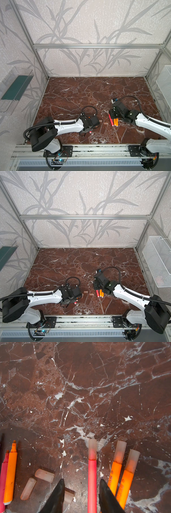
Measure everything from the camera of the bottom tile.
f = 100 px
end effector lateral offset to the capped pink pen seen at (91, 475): Right: 0.9in
